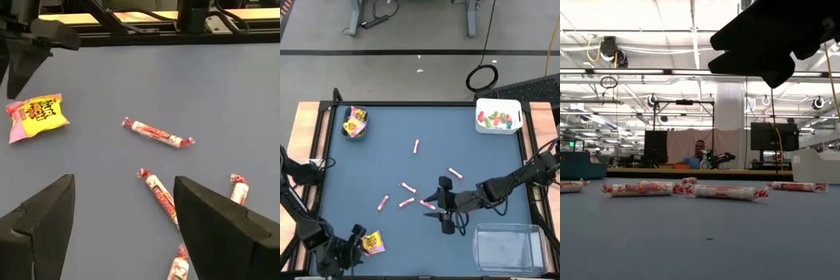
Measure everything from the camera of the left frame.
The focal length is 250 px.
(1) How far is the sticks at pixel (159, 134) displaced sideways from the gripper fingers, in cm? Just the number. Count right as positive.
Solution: 5.5
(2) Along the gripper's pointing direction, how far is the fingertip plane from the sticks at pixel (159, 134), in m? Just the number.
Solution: 0.188
